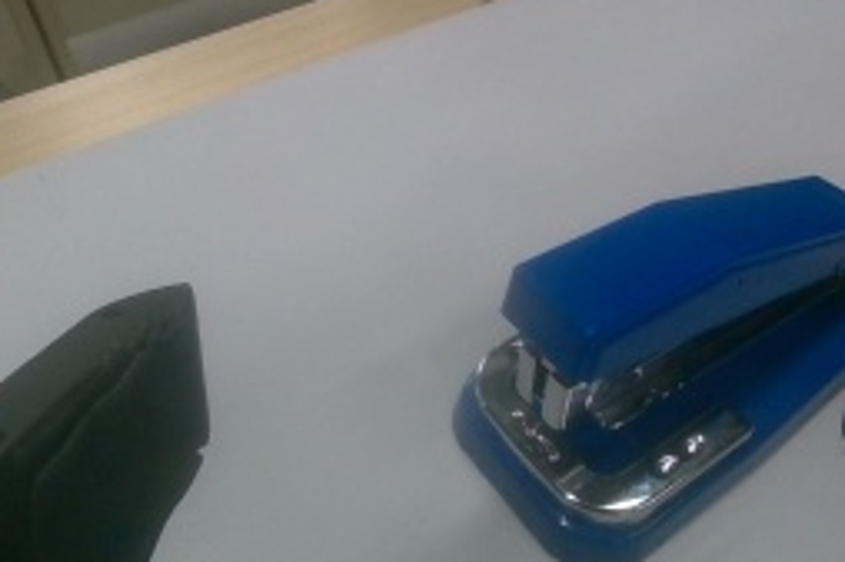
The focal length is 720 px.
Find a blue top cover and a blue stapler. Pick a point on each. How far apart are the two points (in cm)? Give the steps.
Blue top cover: at (696, 261), depth ≈ 14.3 cm
Blue stapler: at (686, 314), depth ≈ 14.1 cm
Gap across the image ≈ 1.1 cm
Depth gap = 14.3 - 14.1 = 0.2 cm
Straight-line distance = sqrt(gap across the image^2 + depth gap^2) = sqrt(1.1^2 + 0.2^2) = 1.1 cm
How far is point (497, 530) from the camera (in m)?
0.160
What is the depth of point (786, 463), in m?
0.171
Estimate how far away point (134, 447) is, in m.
0.072
